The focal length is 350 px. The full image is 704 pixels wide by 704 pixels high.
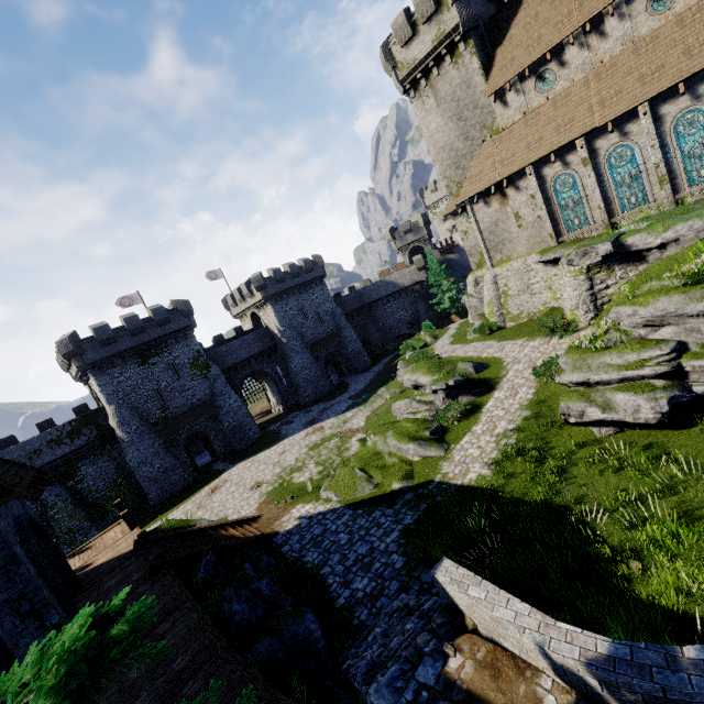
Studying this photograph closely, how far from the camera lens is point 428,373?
21.4 m

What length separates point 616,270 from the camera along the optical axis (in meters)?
18.8

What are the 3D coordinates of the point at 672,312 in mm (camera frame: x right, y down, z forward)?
(10106, -1231, 11094)

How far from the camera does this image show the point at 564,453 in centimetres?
1241

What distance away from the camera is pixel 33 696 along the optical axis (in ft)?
10.1

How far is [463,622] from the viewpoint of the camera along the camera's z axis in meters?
6.37

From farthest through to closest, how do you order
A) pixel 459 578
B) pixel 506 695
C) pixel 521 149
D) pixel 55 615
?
pixel 521 149 > pixel 55 615 > pixel 459 578 > pixel 506 695

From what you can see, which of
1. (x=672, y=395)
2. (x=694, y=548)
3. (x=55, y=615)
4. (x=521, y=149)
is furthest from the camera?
(x=521, y=149)

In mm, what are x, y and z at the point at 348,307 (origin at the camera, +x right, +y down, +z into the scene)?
(-591, -6834, 54000)

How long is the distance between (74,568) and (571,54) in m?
39.4

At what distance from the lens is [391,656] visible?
668 centimetres

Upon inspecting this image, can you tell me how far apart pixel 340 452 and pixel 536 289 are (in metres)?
18.5

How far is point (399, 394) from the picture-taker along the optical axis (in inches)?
1204

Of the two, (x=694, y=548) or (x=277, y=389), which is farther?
(x=277, y=389)

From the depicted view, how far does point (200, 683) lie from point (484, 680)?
5862 mm

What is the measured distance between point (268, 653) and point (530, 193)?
27890 millimetres

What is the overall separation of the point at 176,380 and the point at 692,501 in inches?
1493

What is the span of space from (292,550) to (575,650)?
1111 centimetres

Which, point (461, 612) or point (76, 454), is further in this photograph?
point (76, 454)

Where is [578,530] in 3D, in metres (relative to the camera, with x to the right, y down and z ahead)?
(5.78, 4.57, 9.01)

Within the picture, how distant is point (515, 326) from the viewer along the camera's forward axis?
2591cm

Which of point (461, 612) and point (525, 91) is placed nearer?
point (461, 612)

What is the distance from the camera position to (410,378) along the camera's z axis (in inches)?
935
